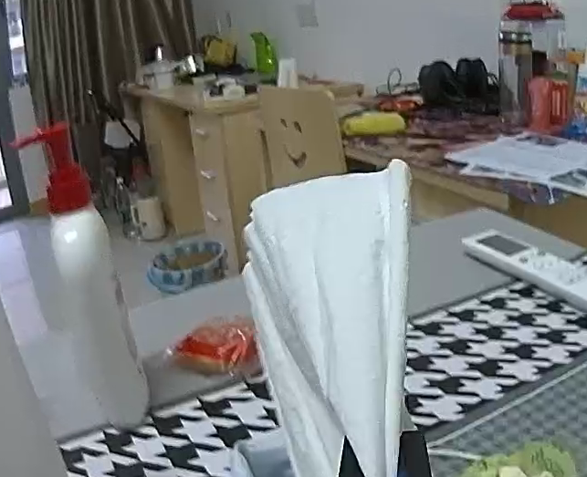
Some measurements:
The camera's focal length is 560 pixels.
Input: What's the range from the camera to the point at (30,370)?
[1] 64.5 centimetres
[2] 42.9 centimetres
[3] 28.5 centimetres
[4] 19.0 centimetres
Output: [2]
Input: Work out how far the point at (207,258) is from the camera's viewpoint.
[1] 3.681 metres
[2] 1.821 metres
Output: [2]
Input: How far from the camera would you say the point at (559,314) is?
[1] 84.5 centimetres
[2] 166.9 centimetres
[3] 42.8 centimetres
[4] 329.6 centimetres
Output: [3]
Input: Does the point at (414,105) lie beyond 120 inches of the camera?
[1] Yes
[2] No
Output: [2]
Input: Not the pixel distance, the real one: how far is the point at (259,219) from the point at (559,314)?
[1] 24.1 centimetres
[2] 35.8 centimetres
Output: [2]
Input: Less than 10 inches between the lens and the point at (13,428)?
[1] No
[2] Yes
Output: [2]
